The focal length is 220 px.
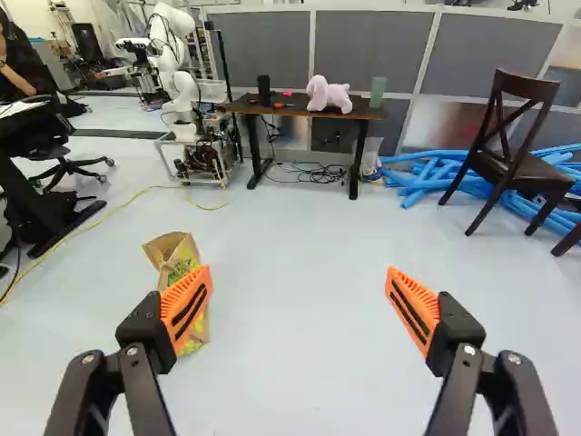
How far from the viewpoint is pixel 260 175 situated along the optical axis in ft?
6.60

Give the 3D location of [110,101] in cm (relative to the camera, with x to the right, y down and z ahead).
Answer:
(-401.8, -267.1, 449.4)

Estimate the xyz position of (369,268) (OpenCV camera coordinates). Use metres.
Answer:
(0.407, 0.242, 1.264)

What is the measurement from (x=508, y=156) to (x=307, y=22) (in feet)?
5.30

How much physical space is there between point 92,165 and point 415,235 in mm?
3157

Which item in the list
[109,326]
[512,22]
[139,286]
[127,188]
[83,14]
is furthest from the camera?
[83,14]

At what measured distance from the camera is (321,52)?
165.2 cm

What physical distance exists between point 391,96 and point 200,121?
5.026 ft

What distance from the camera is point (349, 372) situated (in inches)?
34.12

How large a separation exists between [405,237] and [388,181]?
2.174 feet

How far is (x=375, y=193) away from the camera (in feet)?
6.07

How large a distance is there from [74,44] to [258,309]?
8.56m

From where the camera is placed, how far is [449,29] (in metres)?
1.44

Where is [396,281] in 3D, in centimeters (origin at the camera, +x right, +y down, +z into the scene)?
(7.3, 4.1, 16.4)

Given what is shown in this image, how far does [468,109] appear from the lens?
172.5 centimetres

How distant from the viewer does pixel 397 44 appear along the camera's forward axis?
5.045ft

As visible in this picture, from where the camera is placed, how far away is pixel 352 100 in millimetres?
1585

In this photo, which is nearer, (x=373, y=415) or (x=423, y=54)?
(x=373, y=415)

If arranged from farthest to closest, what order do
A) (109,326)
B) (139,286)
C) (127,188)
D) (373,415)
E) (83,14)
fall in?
1. (83,14)
2. (127,188)
3. (139,286)
4. (109,326)
5. (373,415)

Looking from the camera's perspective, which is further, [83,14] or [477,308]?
[83,14]

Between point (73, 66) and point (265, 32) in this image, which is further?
point (73, 66)

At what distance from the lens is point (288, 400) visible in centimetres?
79.6

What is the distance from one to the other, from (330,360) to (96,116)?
202.67 inches
